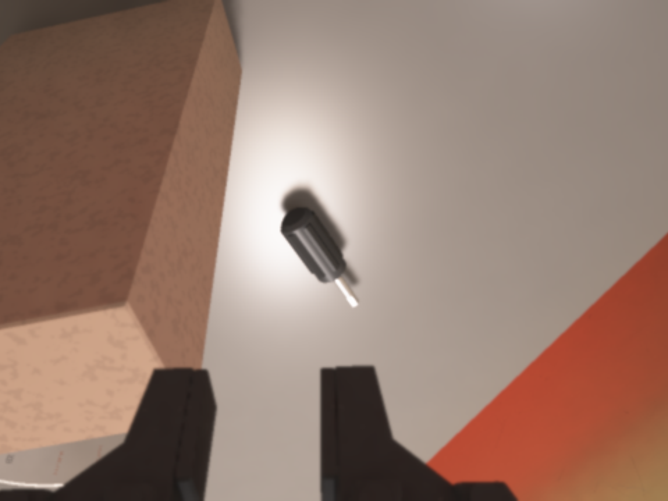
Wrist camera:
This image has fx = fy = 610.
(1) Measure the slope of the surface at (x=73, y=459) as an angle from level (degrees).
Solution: approximately 90 degrees
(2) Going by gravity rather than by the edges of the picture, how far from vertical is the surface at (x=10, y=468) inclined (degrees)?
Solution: approximately 1 degree
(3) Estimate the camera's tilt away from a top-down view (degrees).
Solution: approximately 39 degrees
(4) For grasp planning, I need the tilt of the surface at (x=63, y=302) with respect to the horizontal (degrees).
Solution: approximately 90 degrees
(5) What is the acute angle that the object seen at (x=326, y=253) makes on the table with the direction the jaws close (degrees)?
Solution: approximately 62 degrees
